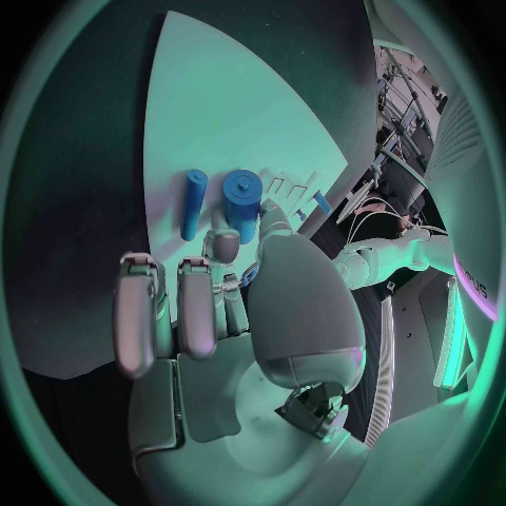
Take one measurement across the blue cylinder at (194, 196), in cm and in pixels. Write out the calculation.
Real size ≈ 5.0 cm
Edge pixels: (188, 241), (198, 170)
Size in pixels = √((198 - 188)² + (241 - 170)²) = 72 px
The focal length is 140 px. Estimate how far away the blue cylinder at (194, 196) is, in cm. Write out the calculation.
Depth = focal length · real size / size in pixels = 140 · 5.0 / 72 = 9.7 cm
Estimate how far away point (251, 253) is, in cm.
29.7
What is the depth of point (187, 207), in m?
0.096
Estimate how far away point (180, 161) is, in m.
0.079
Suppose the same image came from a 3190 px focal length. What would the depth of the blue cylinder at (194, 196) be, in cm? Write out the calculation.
Depth = focal length · real size / size in pixels = 3190 · 5.0 / 72 = 221.5 cm
